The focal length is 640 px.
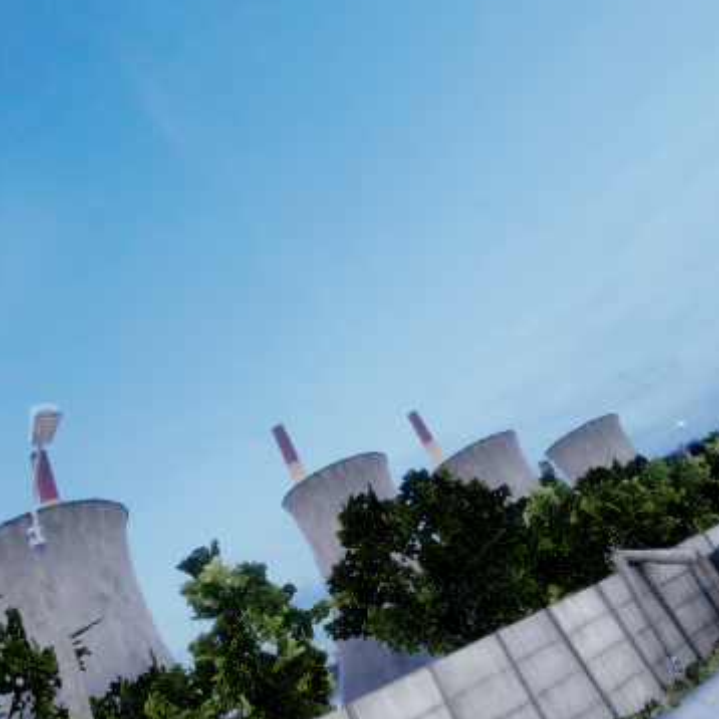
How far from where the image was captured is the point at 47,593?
438 inches

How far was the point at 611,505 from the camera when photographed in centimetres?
2984

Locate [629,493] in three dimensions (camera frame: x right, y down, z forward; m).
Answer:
(13.26, 7.03, 34.08)

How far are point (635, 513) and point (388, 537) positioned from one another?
38.6 feet

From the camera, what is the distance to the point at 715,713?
16695 mm

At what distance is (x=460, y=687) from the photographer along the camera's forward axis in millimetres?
16835

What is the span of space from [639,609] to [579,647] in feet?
13.2

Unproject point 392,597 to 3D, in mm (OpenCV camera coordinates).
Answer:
(993, 8462, 22311)

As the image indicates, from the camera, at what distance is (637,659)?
70.8ft

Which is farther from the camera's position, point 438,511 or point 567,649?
point 438,511

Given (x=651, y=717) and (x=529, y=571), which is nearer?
(x=651, y=717)

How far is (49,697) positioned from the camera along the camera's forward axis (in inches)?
507

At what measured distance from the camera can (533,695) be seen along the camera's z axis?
18.0m

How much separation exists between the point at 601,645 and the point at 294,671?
449 inches

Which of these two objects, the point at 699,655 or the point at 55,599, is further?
the point at 699,655

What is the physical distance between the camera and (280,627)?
54.7 feet

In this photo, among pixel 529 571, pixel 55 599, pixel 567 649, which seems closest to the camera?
pixel 55 599

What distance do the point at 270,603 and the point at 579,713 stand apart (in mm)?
9439

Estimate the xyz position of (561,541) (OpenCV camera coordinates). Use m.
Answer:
(9.23, 8.85, 31.39)

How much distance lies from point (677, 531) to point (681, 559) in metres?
7.00

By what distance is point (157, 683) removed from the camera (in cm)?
1684

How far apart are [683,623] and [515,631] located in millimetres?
8297

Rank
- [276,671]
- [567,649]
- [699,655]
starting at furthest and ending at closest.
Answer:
[699,655] → [567,649] → [276,671]
